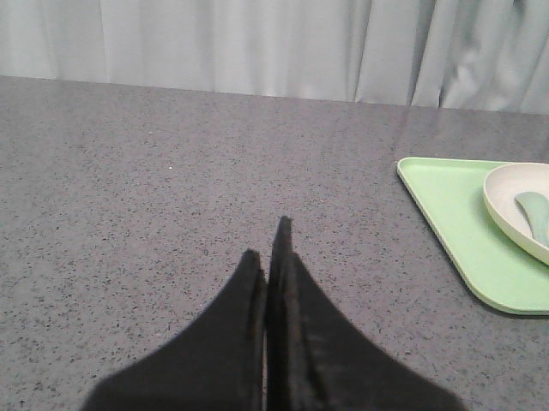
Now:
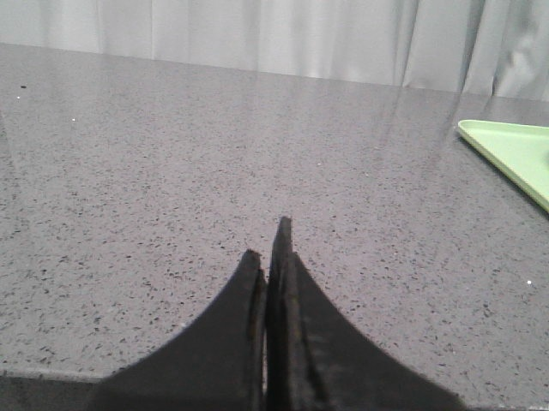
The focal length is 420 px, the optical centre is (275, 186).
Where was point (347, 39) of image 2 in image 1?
[301, 59]
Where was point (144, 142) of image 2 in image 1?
[102, 215]
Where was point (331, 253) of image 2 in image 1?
hidden
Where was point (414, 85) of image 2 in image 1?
[366, 100]
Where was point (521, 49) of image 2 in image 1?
[465, 63]
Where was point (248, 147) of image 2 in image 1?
[201, 212]
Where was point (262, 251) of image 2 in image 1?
hidden
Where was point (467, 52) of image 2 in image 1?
[414, 68]
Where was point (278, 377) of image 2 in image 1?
on the gripper
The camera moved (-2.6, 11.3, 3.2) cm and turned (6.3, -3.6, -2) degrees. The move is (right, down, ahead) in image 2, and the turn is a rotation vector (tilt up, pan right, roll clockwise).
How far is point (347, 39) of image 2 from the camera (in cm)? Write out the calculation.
In image 1: (301, 59)
Lens distortion: small
Without the rotation = (301, 59) rotated by (-6.3, 3.6, 2) degrees = (330, 109)
Shift in y = 109 − 39 = 70 px
Pixels from centre = 109 − 186 = -77 px
Depth = (focal length × move down − pixels from centre × move ahead) ÷ shift = (420 × 11.3 − (-77) × 3.2) ÷ 70 = (4746 − (-246.4)) ÷ 70 = 4992.4 ÷ 70 = 71.3 cm
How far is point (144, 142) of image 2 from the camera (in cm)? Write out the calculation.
In image 1: (102, 215)
Lens distortion: small
Without the rotation = (102, 215) rotated by (-6.3, 3.6, 2) degrees = (128, 255)
Shift in y = 255 − 142 = 113 px
Pixels from centre = 255 − 186 = 69 px
Depth = (focal length × move down − pixels from centre × move ahead) ÷ shift = (420 × 11.3 − 69 × 3.2) ÷ 113 = (4746 − 220.8) ÷ 113 = 4525.2 ÷ 113 = 40.0 cm
